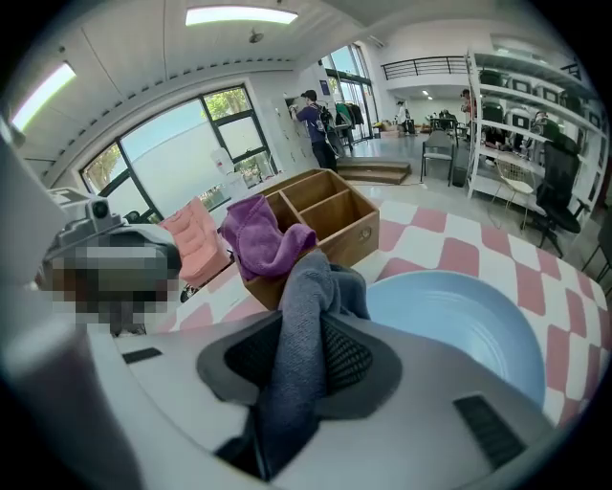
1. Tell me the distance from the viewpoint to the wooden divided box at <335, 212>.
21.8 centimeters
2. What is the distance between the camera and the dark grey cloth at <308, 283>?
9.7 centimeters
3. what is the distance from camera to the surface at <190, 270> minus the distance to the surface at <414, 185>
-75.0 centimeters
